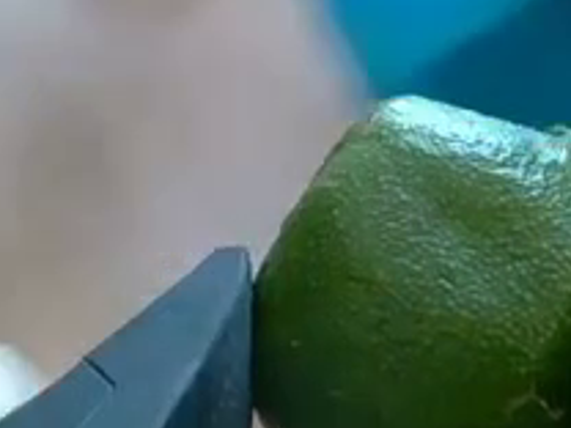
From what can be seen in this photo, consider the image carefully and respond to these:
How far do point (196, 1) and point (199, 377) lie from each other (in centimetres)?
24.0

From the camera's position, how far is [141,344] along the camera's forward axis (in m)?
0.078

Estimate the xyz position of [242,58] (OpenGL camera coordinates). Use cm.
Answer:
(-1.3, 5.0, -28.3)

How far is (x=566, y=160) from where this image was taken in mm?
98

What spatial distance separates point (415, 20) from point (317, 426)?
18.2 centimetres

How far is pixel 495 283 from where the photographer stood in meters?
0.090

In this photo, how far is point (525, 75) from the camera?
0.265 m

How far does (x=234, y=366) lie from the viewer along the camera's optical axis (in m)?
0.085

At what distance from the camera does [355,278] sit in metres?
0.093

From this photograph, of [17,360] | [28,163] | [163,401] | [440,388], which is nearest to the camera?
[163,401]

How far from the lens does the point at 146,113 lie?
27.9cm

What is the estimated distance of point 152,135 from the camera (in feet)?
0.903

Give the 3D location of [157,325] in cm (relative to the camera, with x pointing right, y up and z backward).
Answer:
(-1.1, -1.0, -8.2)

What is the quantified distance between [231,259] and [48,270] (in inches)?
6.74

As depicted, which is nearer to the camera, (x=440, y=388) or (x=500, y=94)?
(x=440, y=388)

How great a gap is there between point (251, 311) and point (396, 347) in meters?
0.015

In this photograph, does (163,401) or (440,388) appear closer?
(163,401)

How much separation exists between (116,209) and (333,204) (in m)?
0.176

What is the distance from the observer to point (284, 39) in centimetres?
28.5

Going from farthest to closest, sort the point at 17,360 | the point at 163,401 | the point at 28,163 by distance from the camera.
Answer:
the point at 28,163
the point at 17,360
the point at 163,401

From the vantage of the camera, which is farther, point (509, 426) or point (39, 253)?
point (39, 253)

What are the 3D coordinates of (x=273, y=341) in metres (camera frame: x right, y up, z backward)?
(-0.001, -0.013, -0.097)

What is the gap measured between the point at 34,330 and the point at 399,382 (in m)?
0.181
